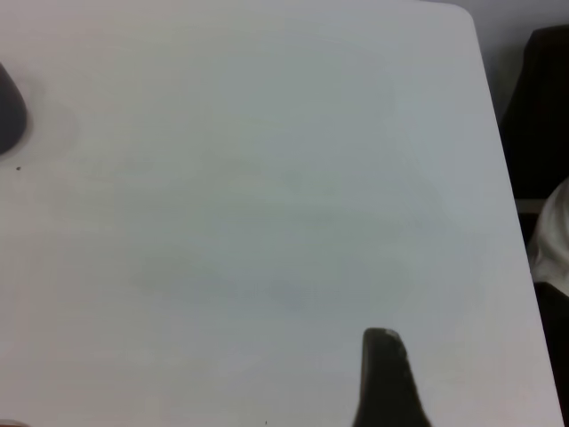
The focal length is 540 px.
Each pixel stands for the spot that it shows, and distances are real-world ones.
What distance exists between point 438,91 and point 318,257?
11.15 inches

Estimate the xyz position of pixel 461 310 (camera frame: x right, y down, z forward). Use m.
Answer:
(0.172, 0.088, 0.514)

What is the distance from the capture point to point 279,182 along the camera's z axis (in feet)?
1.89

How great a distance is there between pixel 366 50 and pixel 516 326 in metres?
0.38

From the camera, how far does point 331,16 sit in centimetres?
72.5

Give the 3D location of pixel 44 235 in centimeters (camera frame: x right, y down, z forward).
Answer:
(-22.5, 1.6, 52.2)

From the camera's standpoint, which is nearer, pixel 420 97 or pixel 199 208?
pixel 199 208

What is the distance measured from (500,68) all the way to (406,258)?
0.54 m

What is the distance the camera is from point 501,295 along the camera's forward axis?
0.53 m

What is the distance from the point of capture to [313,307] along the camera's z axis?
0.50 m

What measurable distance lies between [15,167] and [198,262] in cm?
21.9

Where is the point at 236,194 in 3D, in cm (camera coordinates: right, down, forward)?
(-4.5, -2.5, 56.4)

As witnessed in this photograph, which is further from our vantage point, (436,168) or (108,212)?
(436,168)

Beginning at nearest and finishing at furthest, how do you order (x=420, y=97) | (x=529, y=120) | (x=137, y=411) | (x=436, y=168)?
(x=137, y=411) < (x=436, y=168) < (x=420, y=97) < (x=529, y=120)

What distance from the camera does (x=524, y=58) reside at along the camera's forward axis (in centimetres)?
80.4

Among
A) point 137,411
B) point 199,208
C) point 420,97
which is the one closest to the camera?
point 137,411

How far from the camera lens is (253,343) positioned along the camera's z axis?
0.48 m

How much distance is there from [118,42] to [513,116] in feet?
1.96

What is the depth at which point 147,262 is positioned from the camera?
51.5cm

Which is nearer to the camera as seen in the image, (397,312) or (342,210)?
(397,312)

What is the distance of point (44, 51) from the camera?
65.0 centimetres

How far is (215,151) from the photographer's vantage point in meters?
0.59

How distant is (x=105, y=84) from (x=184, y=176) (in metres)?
0.16
